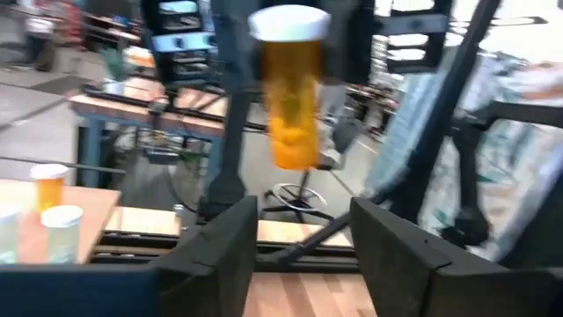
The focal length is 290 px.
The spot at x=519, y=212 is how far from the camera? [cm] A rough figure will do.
204 cm
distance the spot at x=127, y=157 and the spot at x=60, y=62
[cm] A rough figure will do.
394 cm
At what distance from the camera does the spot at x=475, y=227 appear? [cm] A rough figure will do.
68 cm
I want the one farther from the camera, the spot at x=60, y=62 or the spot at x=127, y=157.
The spot at x=60, y=62
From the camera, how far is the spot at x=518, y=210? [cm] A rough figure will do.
207 cm
